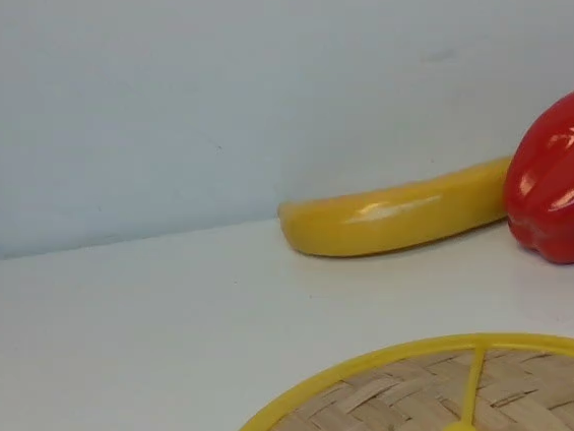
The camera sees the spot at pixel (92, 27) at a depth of 55cm.
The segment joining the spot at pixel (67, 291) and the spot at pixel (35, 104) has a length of 12cm.
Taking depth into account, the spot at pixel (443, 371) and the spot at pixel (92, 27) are 29cm apart.
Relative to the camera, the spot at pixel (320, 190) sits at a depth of 59cm.
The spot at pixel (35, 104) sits 57cm from the camera.
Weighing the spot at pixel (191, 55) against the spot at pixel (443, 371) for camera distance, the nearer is the spot at pixel (443, 371).
